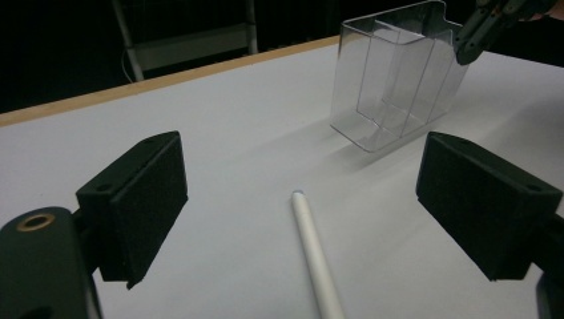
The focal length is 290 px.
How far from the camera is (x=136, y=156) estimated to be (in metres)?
0.08

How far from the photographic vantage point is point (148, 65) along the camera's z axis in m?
1.74

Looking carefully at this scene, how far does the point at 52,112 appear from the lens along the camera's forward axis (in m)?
0.44

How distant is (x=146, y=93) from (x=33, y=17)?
1.72 metres

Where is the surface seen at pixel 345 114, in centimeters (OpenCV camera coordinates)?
(6.1, -4.4, 28.2)

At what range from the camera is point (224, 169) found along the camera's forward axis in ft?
0.97

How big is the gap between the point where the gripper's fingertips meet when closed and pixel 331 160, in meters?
0.20

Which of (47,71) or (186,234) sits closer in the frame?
(186,234)

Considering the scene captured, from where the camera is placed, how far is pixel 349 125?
11.24 inches

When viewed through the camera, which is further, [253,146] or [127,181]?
[253,146]

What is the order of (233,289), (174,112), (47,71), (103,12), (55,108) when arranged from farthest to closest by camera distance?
1. (47,71)
2. (103,12)
3. (55,108)
4. (174,112)
5. (233,289)

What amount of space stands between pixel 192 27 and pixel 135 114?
75.00 inches

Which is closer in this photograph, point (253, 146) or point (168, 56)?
point (253, 146)

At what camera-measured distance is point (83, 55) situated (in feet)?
5.50

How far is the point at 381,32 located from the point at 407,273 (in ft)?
0.66

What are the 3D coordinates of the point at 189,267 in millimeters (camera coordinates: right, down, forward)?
(-67, 78, 208)

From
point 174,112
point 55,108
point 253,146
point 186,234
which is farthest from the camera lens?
point 55,108

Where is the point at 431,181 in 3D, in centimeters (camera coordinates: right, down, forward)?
(5.0, 0.7, 9.6)

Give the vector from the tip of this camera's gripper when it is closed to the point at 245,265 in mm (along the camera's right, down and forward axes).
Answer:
(-36, 74, 97)

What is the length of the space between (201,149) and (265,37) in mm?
2447

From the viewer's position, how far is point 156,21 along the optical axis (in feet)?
6.14

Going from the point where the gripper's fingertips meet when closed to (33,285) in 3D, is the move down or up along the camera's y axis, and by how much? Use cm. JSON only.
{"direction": "down", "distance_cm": 1.8}

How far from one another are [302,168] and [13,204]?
0.27 meters

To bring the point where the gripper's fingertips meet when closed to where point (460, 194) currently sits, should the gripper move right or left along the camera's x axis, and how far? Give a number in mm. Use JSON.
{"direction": "right", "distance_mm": 42}

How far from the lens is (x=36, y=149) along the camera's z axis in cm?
33.4

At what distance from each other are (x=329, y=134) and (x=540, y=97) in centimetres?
31.9

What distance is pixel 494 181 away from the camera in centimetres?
7.2
